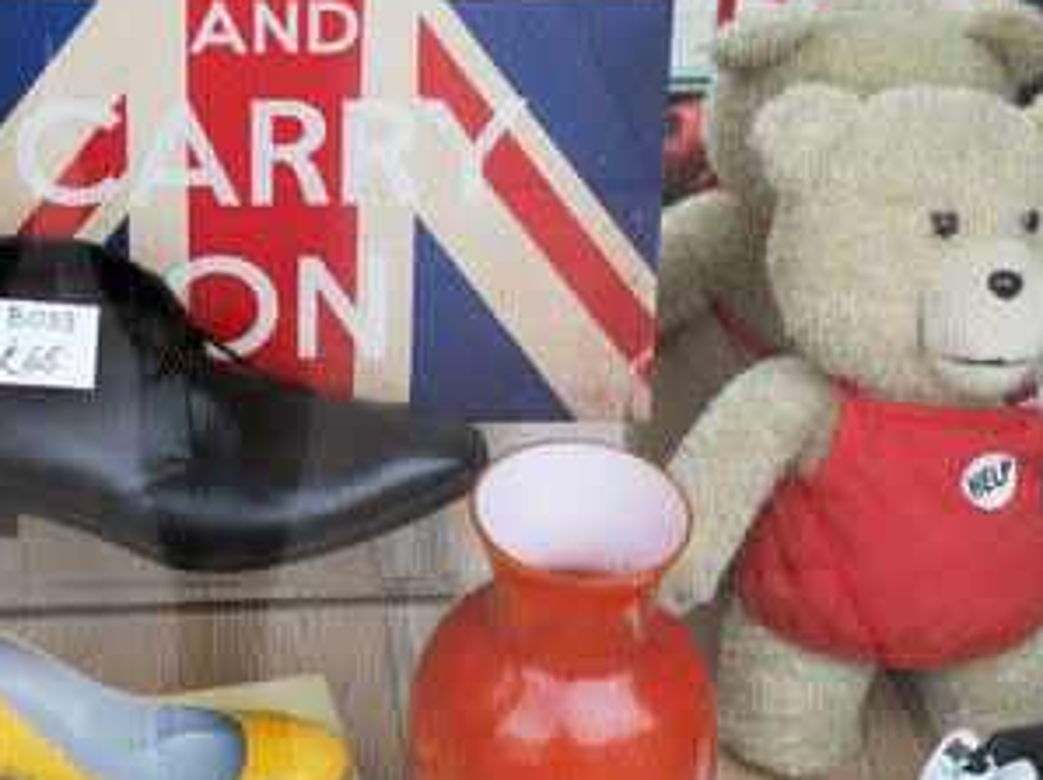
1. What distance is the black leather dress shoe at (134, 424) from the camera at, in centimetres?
163.0 centimetres
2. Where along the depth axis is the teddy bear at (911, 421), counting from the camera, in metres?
1.639 metres
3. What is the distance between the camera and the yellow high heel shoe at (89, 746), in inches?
61.0 inches
